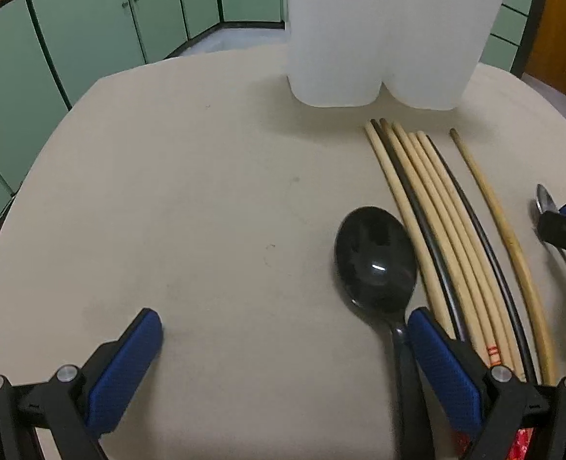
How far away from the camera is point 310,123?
0.19 metres

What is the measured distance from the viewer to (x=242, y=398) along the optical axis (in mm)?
97

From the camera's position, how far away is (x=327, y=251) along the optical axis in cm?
13.1

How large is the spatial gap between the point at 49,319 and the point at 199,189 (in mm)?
109

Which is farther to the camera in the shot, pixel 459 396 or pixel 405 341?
pixel 405 341

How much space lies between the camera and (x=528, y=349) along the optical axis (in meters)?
0.09

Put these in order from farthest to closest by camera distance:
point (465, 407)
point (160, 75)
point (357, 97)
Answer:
point (160, 75) → point (357, 97) → point (465, 407)

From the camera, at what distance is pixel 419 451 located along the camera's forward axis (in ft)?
0.26

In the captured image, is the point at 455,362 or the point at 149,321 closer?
the point at 455,362

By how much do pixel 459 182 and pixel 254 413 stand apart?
0.16m

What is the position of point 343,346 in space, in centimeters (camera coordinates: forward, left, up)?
(10.7, -2.3, -4.5)

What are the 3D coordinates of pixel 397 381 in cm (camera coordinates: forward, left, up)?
(9.7, -4.3, -5.8)

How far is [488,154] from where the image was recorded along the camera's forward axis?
0.562 feet

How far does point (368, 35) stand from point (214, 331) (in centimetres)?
17.7

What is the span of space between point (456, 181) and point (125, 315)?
0.19 m

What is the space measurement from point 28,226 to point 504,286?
11.10 inches

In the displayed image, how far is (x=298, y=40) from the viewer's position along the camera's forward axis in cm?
15.9

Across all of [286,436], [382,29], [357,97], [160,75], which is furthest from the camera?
[160,75]

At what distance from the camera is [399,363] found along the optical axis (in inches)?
3.94

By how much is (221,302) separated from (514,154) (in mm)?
227

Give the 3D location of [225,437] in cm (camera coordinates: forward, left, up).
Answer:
(8.8, 2.1, -7.5)

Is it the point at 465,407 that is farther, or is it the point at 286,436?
the point at 286,436

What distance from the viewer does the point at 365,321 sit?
0.11 m
